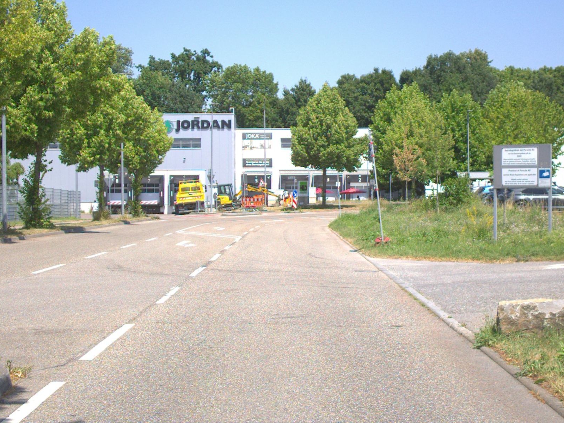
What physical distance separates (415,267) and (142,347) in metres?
15.4

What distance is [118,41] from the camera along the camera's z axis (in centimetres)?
4542

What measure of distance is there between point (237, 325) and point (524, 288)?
22.8 feet

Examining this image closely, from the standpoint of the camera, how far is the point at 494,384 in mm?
9818

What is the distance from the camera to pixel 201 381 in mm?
9776

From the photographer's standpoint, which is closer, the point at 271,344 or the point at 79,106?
the point at 271,344

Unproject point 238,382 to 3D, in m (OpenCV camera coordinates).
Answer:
(-0.34, 1.36, 9.61)

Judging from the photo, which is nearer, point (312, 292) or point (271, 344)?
point (271, 344)

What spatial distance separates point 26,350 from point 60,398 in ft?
9.10

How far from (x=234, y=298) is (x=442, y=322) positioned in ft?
13.6

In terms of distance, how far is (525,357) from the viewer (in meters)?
10.7

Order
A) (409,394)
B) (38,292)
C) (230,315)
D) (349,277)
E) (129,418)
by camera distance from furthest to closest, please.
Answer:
1. (349,277)
2. (38,292)
3. (230,315)
4. (409,394)
5. (129,418)

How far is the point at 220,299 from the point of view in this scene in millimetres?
17772

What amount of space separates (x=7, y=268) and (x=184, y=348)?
13.4 meters

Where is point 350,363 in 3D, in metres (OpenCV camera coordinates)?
(0.62, 1.37, 11.01)

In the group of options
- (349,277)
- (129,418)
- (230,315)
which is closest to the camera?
(129,418)

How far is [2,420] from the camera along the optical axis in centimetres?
806

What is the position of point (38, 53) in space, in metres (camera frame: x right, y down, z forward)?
(-7.38, -4.78, 36.65)

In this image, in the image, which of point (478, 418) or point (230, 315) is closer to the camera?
point (478, 418)

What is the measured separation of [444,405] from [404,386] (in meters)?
0.90

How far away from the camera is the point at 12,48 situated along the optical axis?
112 ft

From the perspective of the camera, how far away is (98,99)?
44.9 meters

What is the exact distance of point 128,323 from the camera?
14.1 meters
